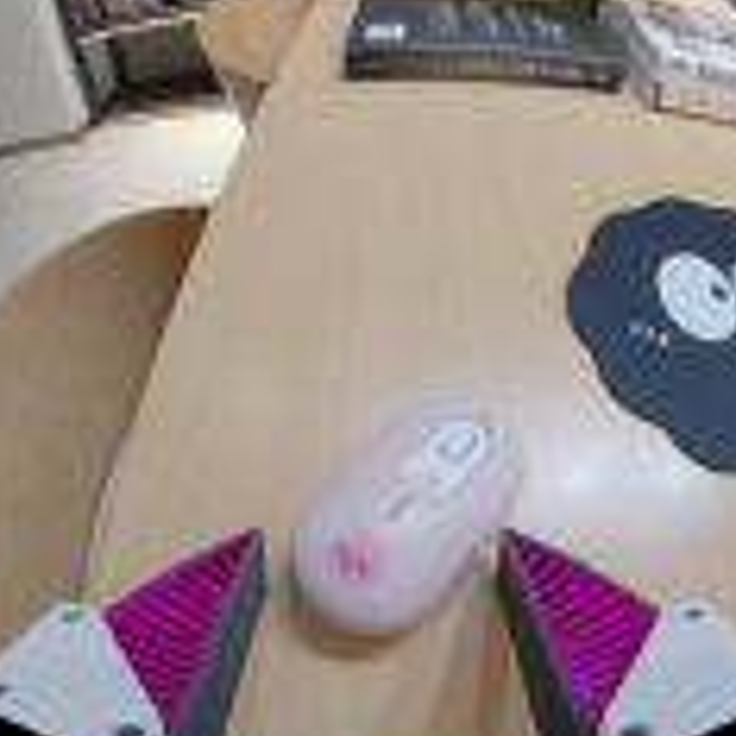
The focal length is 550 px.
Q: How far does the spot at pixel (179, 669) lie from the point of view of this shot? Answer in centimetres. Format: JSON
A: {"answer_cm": 9.0}
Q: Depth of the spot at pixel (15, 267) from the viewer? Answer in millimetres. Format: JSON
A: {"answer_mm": 1523}
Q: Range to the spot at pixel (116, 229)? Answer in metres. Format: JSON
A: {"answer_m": 0.377}
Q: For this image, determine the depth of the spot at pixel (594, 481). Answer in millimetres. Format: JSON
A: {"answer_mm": 220}
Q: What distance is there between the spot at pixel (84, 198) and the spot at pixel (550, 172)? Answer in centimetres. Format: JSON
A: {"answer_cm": 182.3}
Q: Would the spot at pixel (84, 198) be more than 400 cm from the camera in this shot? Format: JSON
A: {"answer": false}
